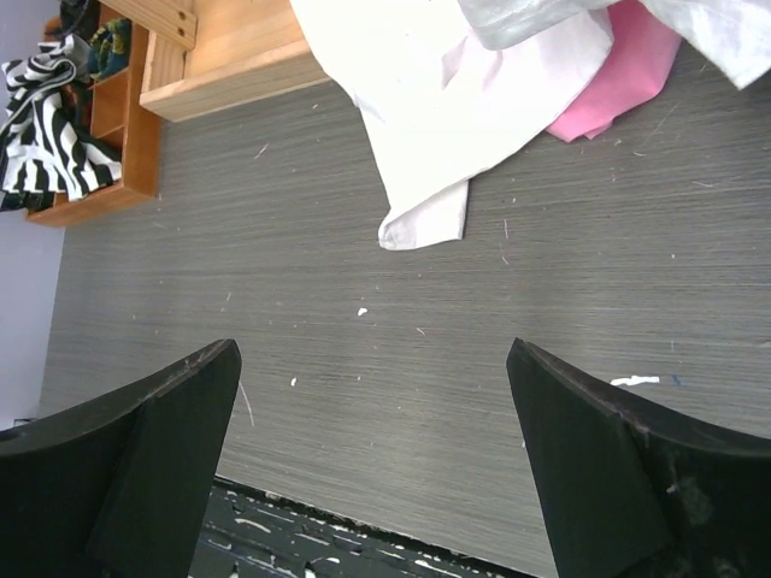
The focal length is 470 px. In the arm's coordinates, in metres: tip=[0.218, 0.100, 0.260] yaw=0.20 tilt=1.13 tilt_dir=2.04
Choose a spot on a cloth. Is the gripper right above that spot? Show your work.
Cloth: at (451, 107)
Where the gripper would land: (541, 367)
Offset right in the image: about -0.050 m
Offset up in the image: about 0.213 m
Image right, in the arm's axes = (cos(yaw), sin(yaw)) = (cos(0.20), sin(0.20)) = (0.980, 0.199)
Image up, in the arm's axes = (-sin(yaw), cos(yaw)) = (-0.199, 0.980)
Move = offset right * image right + offset up * image up = -0.050 * (0.980, 0.199) + 0.213 * (-0.199, 0.980) = (-0.091, 0.199) m
New position = tip + move = (0.218, 0.100) + (-0.091, 0.199) = (0.127, 0.299) m
Distance to move = sqrt((-0.091)^2 + 0.199^2) = 0.219 m
Lined up (within 0.02 m)? 0.219 >= 0.02, so no
